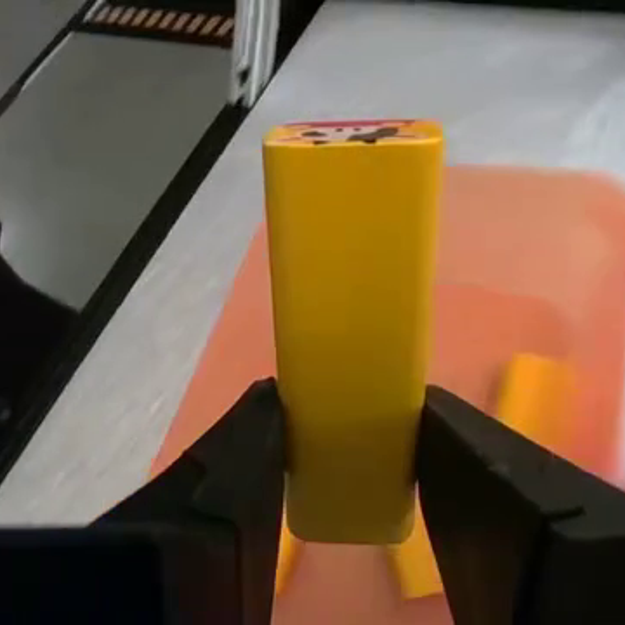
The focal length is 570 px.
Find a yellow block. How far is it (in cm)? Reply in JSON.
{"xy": [349, 171], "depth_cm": 7.2}
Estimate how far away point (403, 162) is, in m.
0.071
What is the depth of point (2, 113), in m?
1.797
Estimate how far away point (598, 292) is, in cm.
24.5
